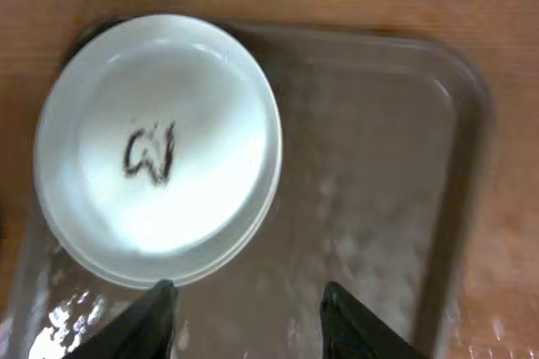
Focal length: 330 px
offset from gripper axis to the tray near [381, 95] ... Right: 89 millimeters, up: 32 millimeters.
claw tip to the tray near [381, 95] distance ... 174 millimeters.
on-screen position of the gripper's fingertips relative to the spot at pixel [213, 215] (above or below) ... Below.
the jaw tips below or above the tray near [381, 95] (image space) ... Below.
